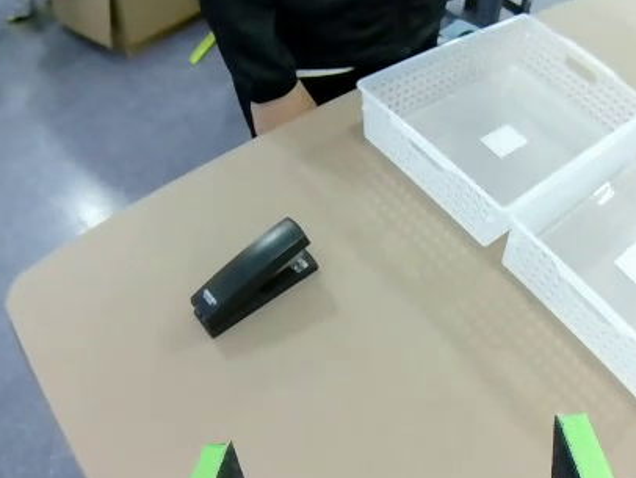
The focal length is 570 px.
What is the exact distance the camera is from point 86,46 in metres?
2.294

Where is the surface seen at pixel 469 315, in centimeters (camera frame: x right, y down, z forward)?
(13.9, 7.0, 50.6)

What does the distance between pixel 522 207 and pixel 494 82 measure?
0.904ft

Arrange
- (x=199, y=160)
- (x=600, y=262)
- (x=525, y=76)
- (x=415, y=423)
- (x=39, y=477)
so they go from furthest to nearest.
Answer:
1. (x=199, y=160)
2. (x=39, y=477)
3. (x=525, y=76)
4. (x=600, y=262)
5. (x=415, y=423)

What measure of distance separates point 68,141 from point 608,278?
1907 millimetres

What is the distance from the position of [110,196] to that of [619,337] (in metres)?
1.656

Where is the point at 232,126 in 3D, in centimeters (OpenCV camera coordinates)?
(-29.9, -39.4, 194.6)

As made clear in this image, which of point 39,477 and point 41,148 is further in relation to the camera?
point 41,148

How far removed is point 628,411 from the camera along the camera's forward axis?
44.7 cm

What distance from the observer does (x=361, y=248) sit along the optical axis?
1.803 feet

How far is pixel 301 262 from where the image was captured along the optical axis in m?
0.526

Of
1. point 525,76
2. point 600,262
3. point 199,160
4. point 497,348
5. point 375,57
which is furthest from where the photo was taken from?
point 199,160

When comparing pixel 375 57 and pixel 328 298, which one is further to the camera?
pixel 375 57

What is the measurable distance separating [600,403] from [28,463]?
1360 mm

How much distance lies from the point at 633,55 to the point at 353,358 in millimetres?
677

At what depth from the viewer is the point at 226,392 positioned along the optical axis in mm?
464

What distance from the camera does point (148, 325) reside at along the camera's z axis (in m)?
0.501

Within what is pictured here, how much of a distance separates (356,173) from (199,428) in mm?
311

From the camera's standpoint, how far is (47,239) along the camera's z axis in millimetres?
1684

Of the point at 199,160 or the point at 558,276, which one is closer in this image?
the point at 558,276

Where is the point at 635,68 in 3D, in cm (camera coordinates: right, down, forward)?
(47.9, -27.1, 75.1)

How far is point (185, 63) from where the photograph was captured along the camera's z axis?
2.164m

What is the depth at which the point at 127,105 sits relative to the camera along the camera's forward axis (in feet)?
6.691
